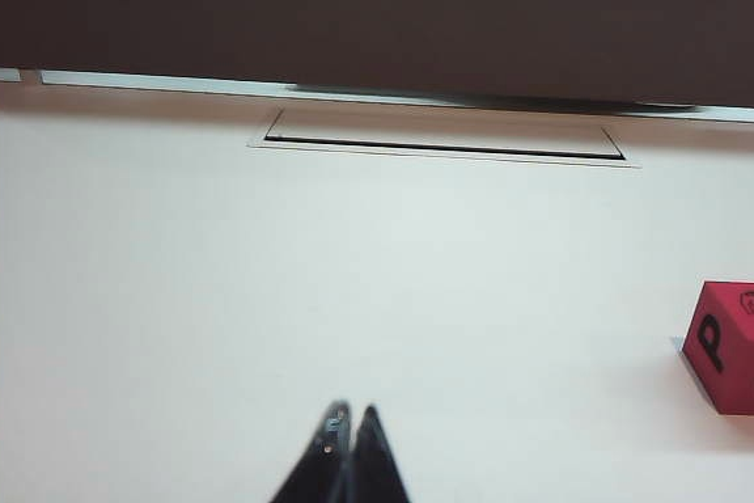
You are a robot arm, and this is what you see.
(1) Is the red block located on the left relative to the gripper in this image? True or false?
Solution: false
(2) The red block — how far ahead of the fingertips along the approach axis? [inches] Digits only.
Solution: 6.2
